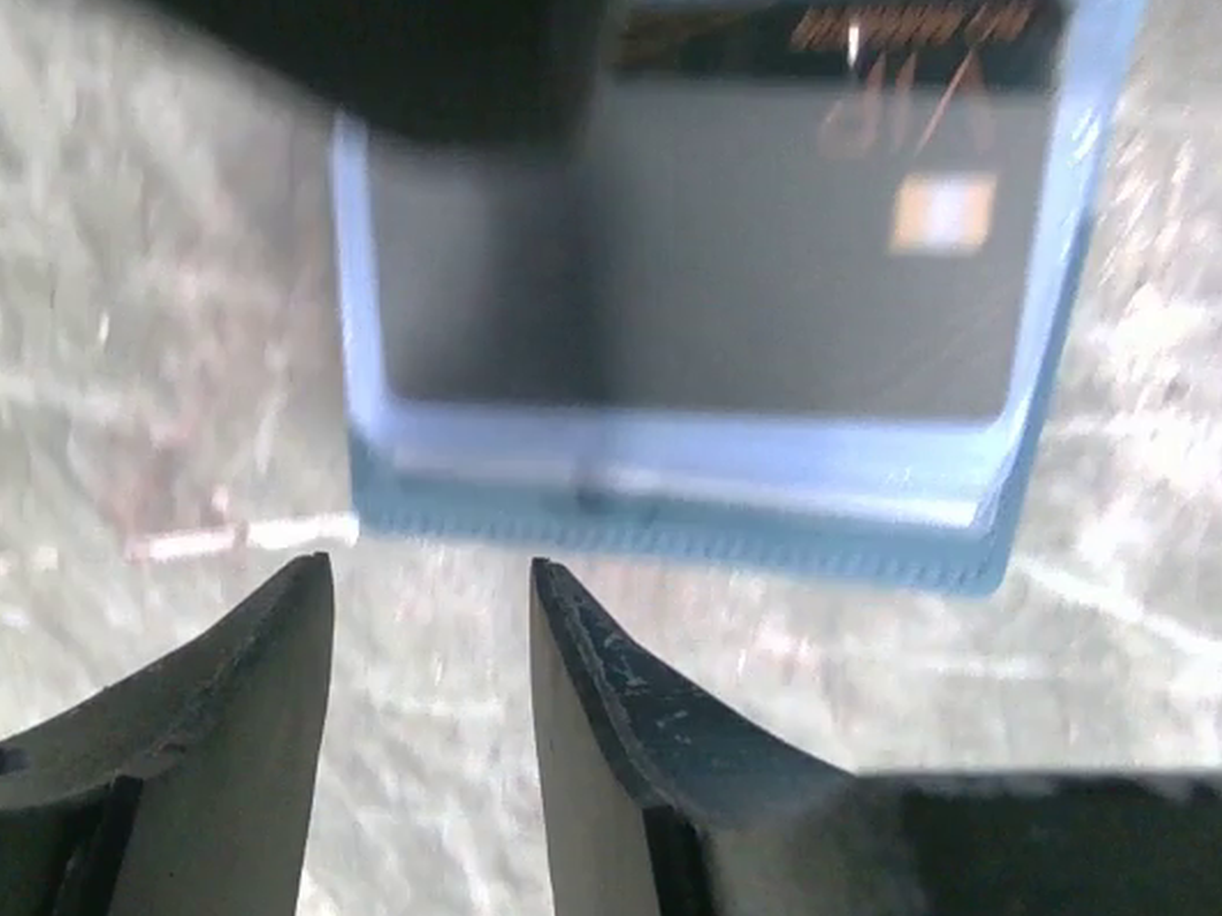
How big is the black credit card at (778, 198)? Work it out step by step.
Physical size ≈ 8.5 cm
Opposite edges: (373, 190), (1036, 204)
Size in pixels = sqrt((1036 - 373)^2 + (204 - 190)^2) = 663 px
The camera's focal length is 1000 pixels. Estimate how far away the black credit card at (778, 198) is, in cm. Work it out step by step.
Distance = focal length * physical size / size in pixels = 1000 * 8.5 / 663 = 12.8 cm
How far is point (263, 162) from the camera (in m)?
0.156
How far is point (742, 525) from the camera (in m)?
0.154
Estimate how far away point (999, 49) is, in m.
0.114
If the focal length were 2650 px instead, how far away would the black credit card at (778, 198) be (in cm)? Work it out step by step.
Distance = focal length * physical size / size in pixels = 2650 * 8.5 / 663 = 34.0 cm
